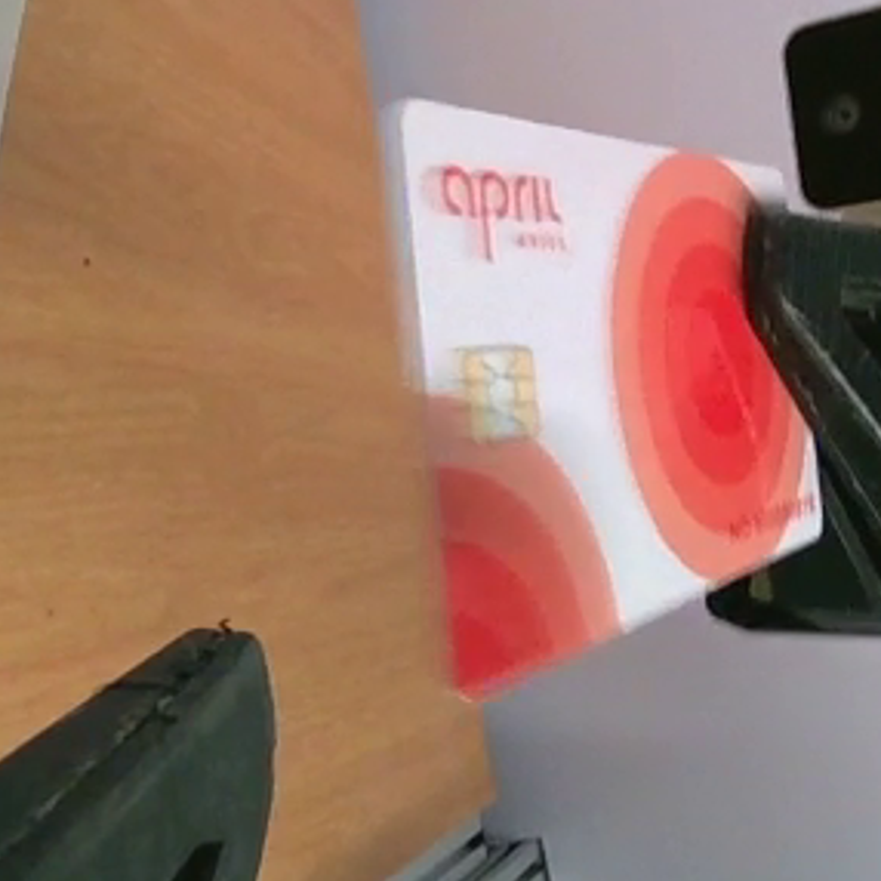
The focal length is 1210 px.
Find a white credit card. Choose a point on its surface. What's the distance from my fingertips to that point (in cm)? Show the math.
Where the fingertips would meet: pixel (629, 701), depth: about 9.5 cm
White credit card: pixel (602, 392), depth: about 12.9 cm
Ahead = object depth - fingertip depth = 12.9 - 9.5 = 3.4 cm
Right of the fingertips: about -0.3 cm
Down from the fingertips: about -2.1 cm
Distance = sqrt(ahead^2 + right^2 + down^2) = sqrt(3.4^2 + (-0.3)^2 + (-2.1)^2) = 4.0 cm
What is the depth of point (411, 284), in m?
0.105
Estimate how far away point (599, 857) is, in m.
0.774
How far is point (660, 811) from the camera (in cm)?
77.0
